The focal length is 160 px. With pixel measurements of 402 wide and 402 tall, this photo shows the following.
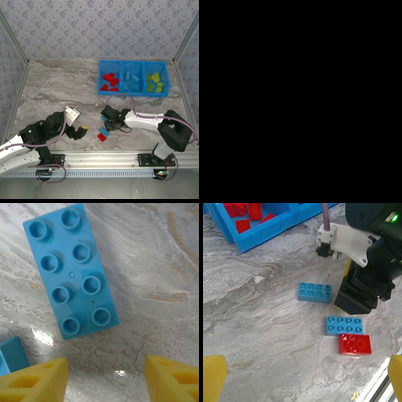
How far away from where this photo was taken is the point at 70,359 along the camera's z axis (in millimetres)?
108

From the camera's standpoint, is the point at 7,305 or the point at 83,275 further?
the point at 7,305

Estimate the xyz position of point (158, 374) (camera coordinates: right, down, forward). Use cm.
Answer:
(2.6, 3.2, 7.1)

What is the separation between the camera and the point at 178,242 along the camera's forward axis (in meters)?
0.095

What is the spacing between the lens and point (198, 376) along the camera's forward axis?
2.58 inches

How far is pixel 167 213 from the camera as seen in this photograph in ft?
0.307

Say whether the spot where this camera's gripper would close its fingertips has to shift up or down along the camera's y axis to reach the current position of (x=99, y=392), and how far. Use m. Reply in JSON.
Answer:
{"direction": "down", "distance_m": 0.026}

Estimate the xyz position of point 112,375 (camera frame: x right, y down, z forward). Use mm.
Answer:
(9, 49, 108)

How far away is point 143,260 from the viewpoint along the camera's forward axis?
0.098m

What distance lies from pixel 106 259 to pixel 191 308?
6.2 centimetres

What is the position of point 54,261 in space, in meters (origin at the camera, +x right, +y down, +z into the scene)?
(-0.023, -0.021, 0.085)

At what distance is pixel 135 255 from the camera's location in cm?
9.8

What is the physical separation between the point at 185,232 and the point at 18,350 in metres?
0.126

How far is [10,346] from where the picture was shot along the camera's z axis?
0.318 ft

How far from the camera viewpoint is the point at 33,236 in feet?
0.268

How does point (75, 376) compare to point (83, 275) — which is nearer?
point (83, 275)

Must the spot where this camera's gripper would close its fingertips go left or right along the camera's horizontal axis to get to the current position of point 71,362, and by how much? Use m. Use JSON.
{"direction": "left", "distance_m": 0.022}

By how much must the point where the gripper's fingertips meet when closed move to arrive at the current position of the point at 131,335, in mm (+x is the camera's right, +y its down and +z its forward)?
(17, -14, 11)

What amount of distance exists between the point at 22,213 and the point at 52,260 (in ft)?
0.132

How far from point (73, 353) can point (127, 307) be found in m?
0.046

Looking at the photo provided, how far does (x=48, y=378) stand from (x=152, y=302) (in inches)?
2.80

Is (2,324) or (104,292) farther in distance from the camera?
(2,324)

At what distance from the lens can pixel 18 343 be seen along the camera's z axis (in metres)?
0.105

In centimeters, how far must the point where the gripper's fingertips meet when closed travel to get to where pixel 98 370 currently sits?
1.8
